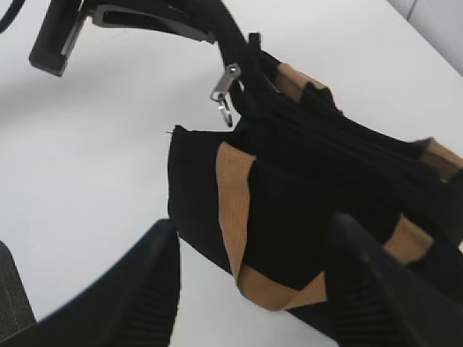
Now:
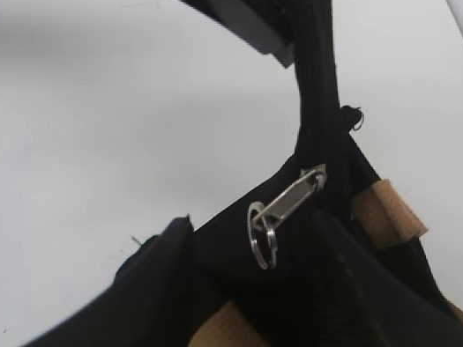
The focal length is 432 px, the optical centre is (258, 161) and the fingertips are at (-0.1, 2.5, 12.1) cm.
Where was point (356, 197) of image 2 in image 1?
[275, 79]
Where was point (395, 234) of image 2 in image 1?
[298, 88]
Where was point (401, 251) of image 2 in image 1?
[305, 96]
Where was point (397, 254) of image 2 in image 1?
[304, 100]
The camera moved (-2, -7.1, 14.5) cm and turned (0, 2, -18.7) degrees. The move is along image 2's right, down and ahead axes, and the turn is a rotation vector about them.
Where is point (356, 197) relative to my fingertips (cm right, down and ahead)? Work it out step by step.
In image 1: (275, 79)
Lens distortion: small
Corrected for the turn = (275, 79) rotated by (0, -2, 18.7) degrees = (286, 86)
Parallax in y = 86 - 197 = -111 px
Pixels from centre = 86 - 161 = -75 px
Depth = (focal length * move down - pixels from centre * move ahead) / parallax = (432 * (-7.1) - (-75) * 14.5) / (-111) = (-3067.2 - (-1087.5)) / (-111) = -1979.7 / (-111) = 17.8 cm
Right of the camera = (x - centre x) * depth / focal length = (356 - 258) * 17.8 / 432 = 4.0 cm
Down from the camera = (y - centre y) * depth / focal length = (197 - 161) * 17.8 / 432 = 1.5 cm
Offset = (right, down, depth) - fingertips = (4.0, 1.5, 17.8) - (-0.1, 2.5, 12.1) = (4.1, -1.0, 5.7) cm
Between the fingers? no
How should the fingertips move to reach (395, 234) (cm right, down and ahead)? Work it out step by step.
In image 1: (298, 88)
Lens distortion: small
Corrected for the turn = (298, 88) rotated by (0, -2, 18.7) degrees = (304, 102)
Parallax in y = 102 - 234 = -132 px
Pixels from centre = 102 - 161 = -59 px
Depth = (focal length * move down - pixels from centre * move ahead) / parallax = (432 * (-7.1) - (-59) * 14.5) / (-132) = (-3067.2 - (-855.5)) / (-132) = -2211.7 / (-132) = 16.8 cm
Right of the camera = (x - centre x) * depth / focal length = (395 - 258) * 16.8 / 432 = 5.3 cm
Down from the camera = (y - centre y) * depth / focal length = (234 - 161) * 16.8 / 432 = 2.8 cm
Offset = (right, down, depth) - fingertips = (5.3, 2.8, 16.8) - (-0.1, 2.5, 12.1) = (5.4, 0.3, 4.7) cm
Between the fingers? no
